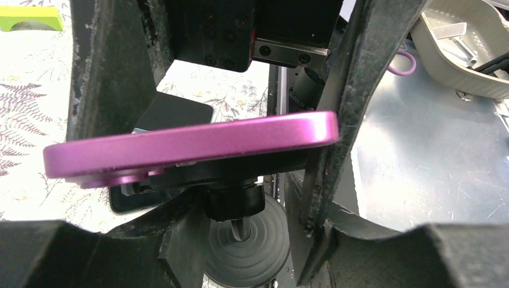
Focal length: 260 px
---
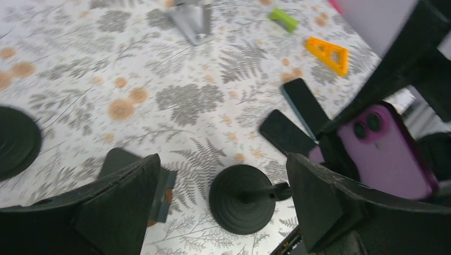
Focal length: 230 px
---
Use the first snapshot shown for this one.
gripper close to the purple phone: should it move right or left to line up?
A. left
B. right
A
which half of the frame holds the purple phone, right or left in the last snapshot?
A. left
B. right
B
